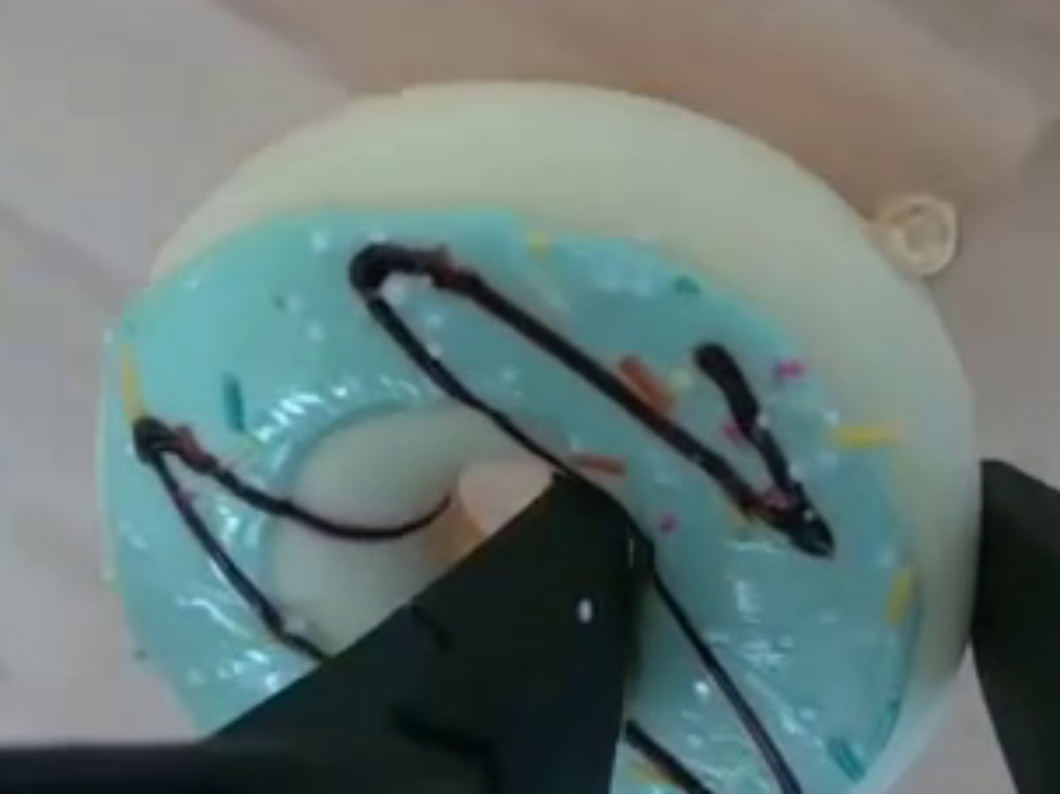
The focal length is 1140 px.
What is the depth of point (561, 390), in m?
0.089
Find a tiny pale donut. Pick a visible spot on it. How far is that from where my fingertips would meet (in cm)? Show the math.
Where the fingertips would meet: pixel (795, 500), depth ≈ 10.9 cm
Tiny pale donut: pixel (509, 267), depth ≈ 8.6 cm
Ahead = object depth − fingertip depth = 8.6 − 10.9 = -2.3 cm
Right of the fingertips ≈ -2.4 cm
Down from the fingertips ≈ -2.2 cm
Total distance = √(ahead² + right² + down²) = √((-2.3)² + (-2.4)² + (-2.2)²) = 4.0 cm
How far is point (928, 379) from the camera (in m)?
0.093
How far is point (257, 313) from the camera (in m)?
0.091
